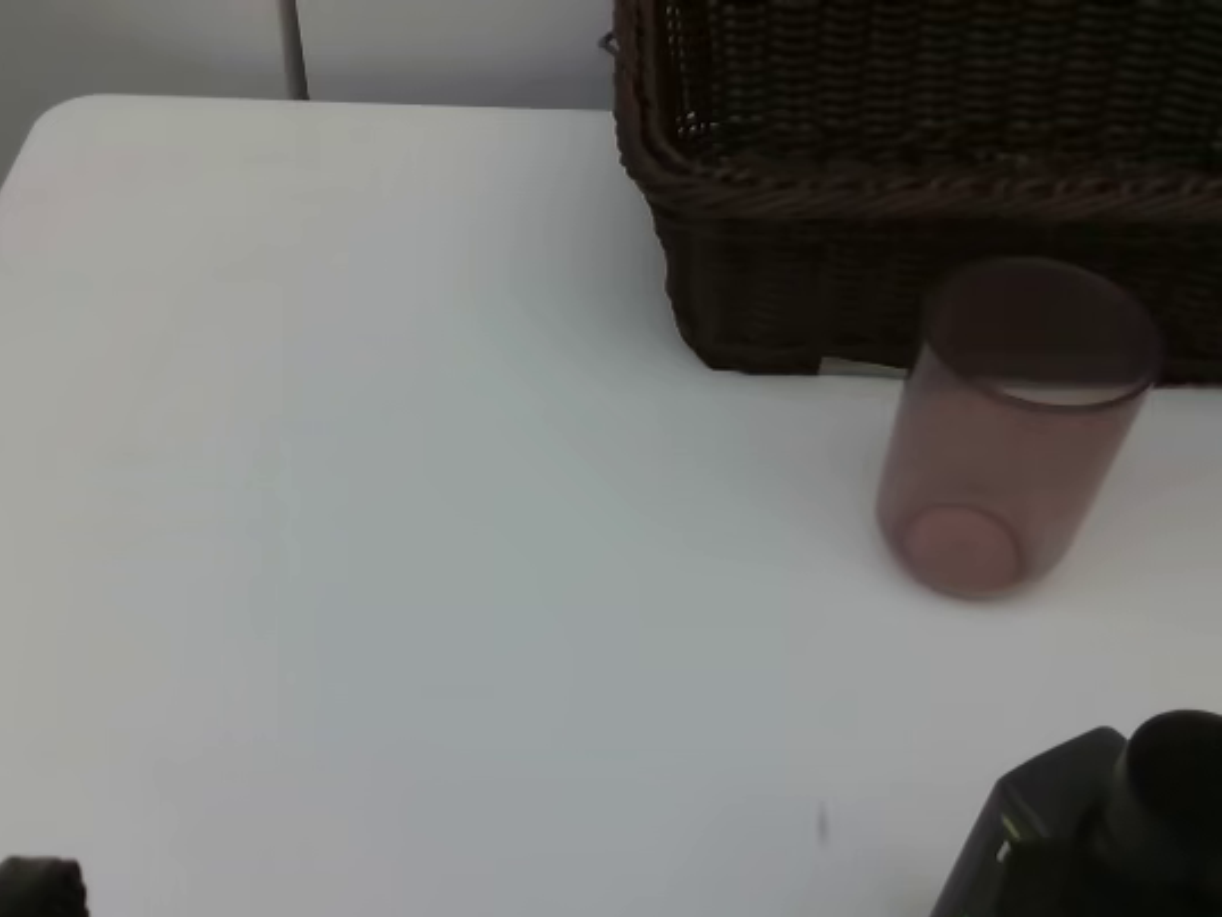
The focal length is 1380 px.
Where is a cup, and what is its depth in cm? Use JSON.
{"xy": [1006, 433], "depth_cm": 39.4}
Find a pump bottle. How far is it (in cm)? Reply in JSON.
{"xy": [1057, 797], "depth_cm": 29.9}
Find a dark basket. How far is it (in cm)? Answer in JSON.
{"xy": [925, 180], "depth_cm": 45.0}
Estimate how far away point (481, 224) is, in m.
0.592
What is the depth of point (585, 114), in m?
0.644
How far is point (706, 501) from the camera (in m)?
0.490
